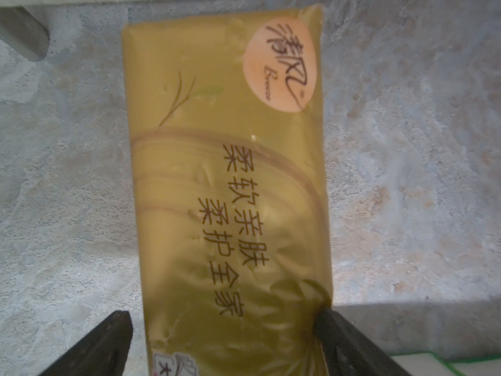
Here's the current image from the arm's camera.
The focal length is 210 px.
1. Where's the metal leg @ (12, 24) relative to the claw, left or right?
left
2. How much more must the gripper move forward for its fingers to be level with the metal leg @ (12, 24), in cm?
9.4
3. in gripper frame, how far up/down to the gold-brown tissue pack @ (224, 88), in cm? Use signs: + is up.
8.6
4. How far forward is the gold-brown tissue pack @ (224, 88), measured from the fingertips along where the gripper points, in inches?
1.0
